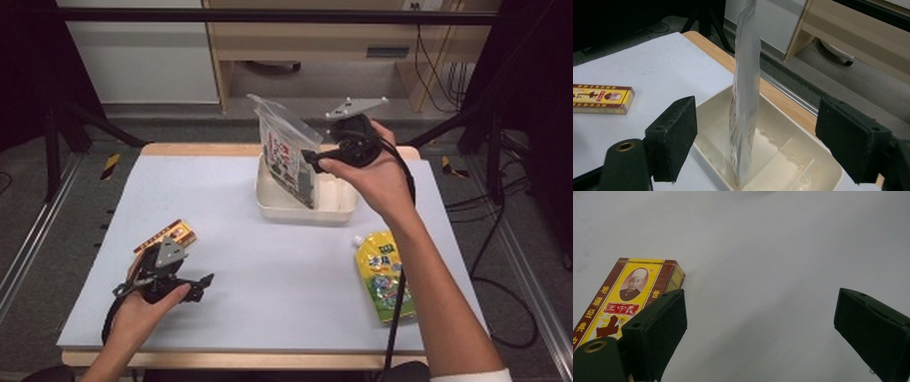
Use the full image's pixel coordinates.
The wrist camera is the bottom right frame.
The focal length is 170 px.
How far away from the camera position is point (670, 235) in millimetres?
207

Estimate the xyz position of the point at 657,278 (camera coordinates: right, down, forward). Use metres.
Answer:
(-0.071, -0.007, 0.147)

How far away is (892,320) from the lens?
60mm

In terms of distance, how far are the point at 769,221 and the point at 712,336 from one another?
14.4 cm

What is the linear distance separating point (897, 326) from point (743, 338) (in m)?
0.098

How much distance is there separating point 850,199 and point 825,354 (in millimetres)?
190

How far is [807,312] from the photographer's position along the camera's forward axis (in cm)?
14.3

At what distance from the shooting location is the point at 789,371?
4.82 inches

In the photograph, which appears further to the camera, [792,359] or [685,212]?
[685,212]

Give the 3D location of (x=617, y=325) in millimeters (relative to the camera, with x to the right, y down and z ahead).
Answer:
(-92, 29, 127)

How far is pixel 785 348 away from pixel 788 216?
15.0 cm

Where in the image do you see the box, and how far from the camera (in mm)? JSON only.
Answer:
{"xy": [625, 300], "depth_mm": 138}

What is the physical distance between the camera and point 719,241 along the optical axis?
193 millimetres

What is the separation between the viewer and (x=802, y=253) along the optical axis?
174 millimetres

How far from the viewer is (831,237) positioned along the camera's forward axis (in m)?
0.181

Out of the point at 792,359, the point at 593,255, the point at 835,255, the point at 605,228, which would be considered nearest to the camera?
the point at 792,359

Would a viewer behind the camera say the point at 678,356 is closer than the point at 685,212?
Yes

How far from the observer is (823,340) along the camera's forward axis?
131 mm
